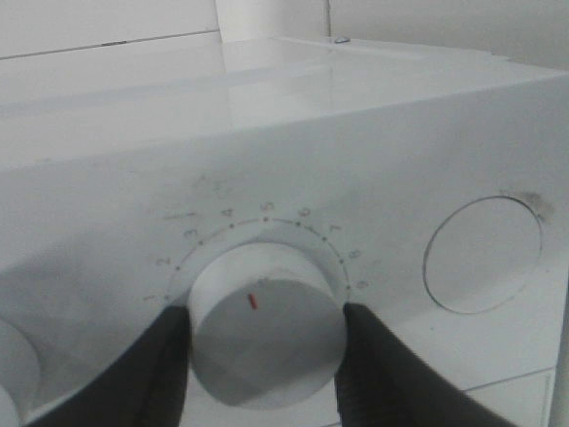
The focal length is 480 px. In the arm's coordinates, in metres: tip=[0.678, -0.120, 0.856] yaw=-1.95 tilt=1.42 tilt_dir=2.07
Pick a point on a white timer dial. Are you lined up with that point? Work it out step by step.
White timer dial: at (264, 326)
Where the gripper would land, going straight down: (259, 340)
Error right in the picture ≈ -0.001 m
Error up in the picture ≈ 0.016 m
Picture right, in the arm's axes = (cos(yaw), sin(yaw)) = (cos(-1.95), sin(-1.95)) = (-0.370, -0.929)
Picture up, in the arm's axes = (-sin(yaw), cos(yaw)) = (0.929, -0.370)
Move = error right × picture right + error up × picture up = -0.001 × (-0.370, -0.929) + 0.016 × (0.929, -0.370) = (0.015, -0.005) m
New position = tip + move = (0.678, -0.120) + (0.015, -0.005) = (0.693, -0.125) m
Length of the move = √(0.015² + (-0.005)²) = 0.016 m
Lined up (within 0.02 m)? 0.016 < 0.02, so yes
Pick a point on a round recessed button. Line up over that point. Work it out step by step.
Round recessed button: at (483, 255)
Where the gripper would land, going straight down: (259, 340)
Error right in the picture ≈ -0.008 m (as if seen from straight overhead; perspective puts the point's pixel right of the landing spot)
Error up in the picture ≈ -0.003 m
Picture right, in the arm's axes = (cos(yaw), sin(yaw)) = (cos(-1.95), sin(-1.95)) = (-0.370, -0.929)
Picture up, in the arm's axes = (-sin(yaw), cos(yaw)) = (0.929, -0.370)
Move = error right × picture right + error up × picture up = -0.008 × (-0.370, -0.929) + (-0.003) × (0.929, -0.370) = (0.000, 0.009) m
New position = tip + move = (0.678, -0.120) + (0.000, 0.009) = (0.678, -0.111) m
Length of the move = √(0.000² + 0.009²) = 0.009 m
Already lined up (within 0.02 m)? 0.009 < 0.02, so yes
